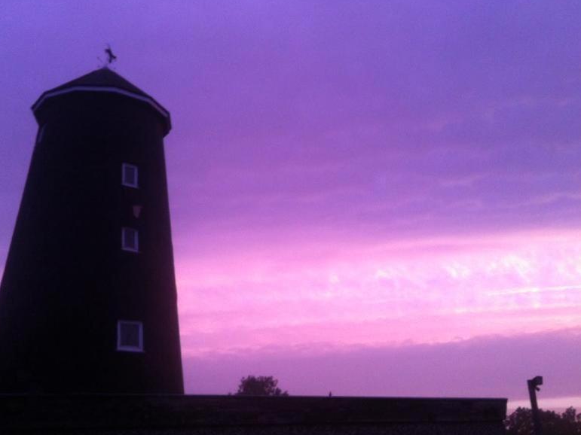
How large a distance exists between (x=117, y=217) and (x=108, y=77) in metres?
5.29

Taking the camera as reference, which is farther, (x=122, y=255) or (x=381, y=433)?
(x=122, y=255)

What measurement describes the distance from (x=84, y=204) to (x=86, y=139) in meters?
2.22

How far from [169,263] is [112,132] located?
4.46 metres

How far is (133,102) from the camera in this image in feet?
60.0

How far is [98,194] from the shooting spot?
1638cm

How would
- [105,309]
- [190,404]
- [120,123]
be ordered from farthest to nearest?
[120,123], [105,309], [190,404]

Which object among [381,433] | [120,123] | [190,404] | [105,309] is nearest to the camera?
[190,404]

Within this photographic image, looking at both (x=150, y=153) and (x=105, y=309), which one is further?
(x=150, y=153)

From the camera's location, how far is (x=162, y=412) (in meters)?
9.80

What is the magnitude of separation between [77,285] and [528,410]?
209 ft

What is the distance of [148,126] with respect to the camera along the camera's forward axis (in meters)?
18.7

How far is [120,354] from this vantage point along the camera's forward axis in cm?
1471

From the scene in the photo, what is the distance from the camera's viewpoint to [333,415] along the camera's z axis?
11.8m

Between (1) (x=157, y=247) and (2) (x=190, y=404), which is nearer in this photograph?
(2) (x=190, y=404)

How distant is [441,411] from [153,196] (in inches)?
408

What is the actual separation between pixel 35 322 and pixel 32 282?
1198 mm

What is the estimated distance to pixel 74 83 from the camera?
1792cm

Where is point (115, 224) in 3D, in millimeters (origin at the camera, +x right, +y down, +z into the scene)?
(-5049, 206, 16247)

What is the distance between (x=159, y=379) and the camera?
15311 mm

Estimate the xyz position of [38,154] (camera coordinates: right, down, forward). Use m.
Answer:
(-7.95, -1.99, 17.69)

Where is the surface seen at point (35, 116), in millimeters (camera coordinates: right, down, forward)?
(-8610, -3426, 18930)

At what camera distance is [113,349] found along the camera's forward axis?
48.1ft
